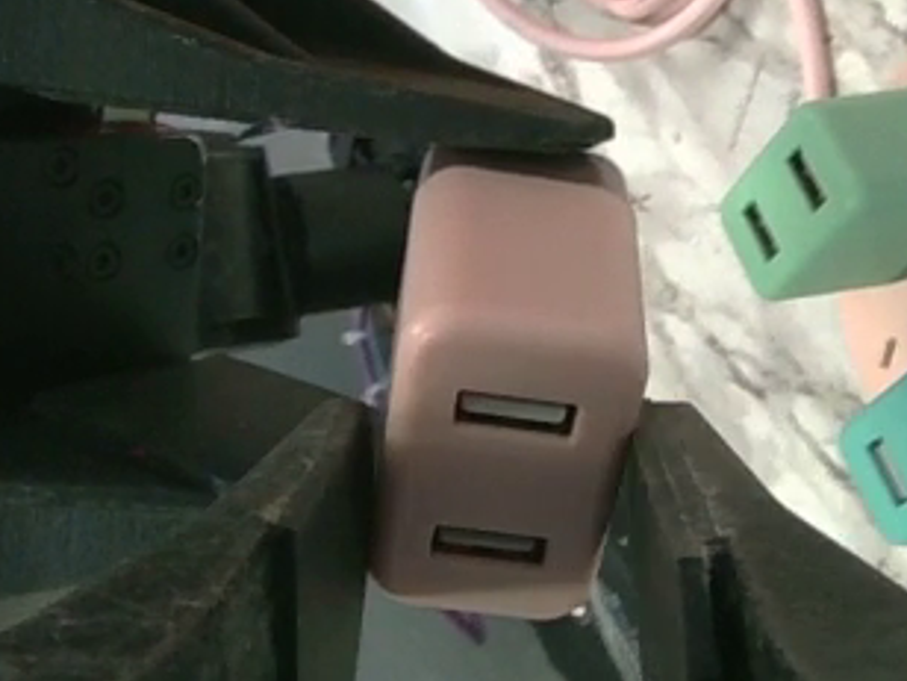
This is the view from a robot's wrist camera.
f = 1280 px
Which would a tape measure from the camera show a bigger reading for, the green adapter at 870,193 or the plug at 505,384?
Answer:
The green adapter
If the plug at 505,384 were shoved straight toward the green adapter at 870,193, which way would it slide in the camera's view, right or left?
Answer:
Right
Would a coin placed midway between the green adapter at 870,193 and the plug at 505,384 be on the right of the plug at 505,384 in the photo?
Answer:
Yes
